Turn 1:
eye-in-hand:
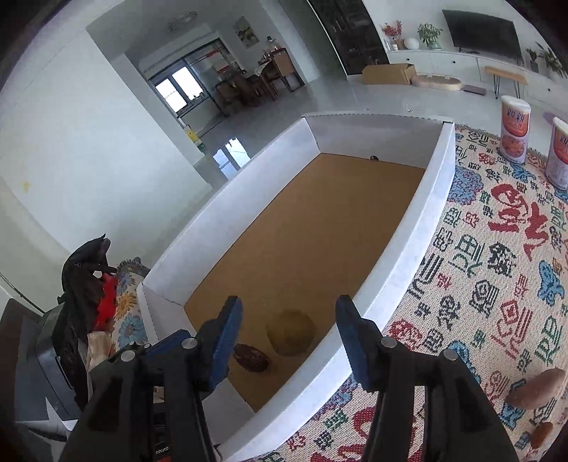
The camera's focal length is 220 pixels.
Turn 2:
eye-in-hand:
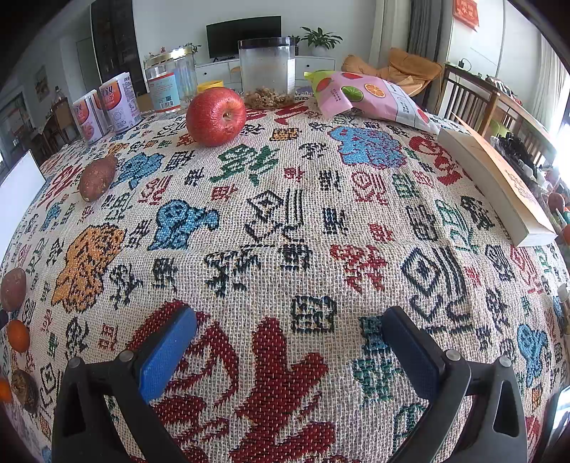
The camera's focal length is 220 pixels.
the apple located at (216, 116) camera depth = 17.8cm
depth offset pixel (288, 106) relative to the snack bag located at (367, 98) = 5.8cm
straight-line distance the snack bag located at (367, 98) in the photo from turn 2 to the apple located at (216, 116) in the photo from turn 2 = 19.7cm
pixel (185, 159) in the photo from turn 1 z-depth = 162.4cm
